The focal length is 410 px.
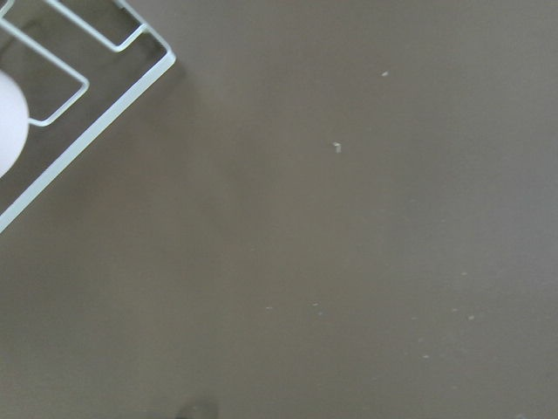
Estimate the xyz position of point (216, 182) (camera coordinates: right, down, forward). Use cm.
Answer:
(-4.4, -2.1, 28.2)

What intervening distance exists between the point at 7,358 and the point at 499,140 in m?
0.373

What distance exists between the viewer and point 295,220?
28.2 cm

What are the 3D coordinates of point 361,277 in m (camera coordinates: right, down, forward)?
(0.057, 0.045, 0.280)

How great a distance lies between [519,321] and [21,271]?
34.5cm

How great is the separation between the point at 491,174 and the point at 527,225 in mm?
44

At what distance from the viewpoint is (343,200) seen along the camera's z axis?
28.3 centimetres

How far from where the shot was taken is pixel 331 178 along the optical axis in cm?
28.3

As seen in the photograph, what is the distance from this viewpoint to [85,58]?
28.2 cm

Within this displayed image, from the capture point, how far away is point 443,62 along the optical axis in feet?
0.944

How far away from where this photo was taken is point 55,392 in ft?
0.901

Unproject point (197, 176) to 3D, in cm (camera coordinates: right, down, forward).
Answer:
(-5.7, -2.4, 28.2)

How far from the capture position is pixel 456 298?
28.0 centimetres

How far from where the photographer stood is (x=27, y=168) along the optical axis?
0.279 m

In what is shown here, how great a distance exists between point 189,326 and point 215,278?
0.037 m

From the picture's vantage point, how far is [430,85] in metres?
0.287

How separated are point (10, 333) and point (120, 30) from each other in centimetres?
22.3

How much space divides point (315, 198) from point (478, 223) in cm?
11.5
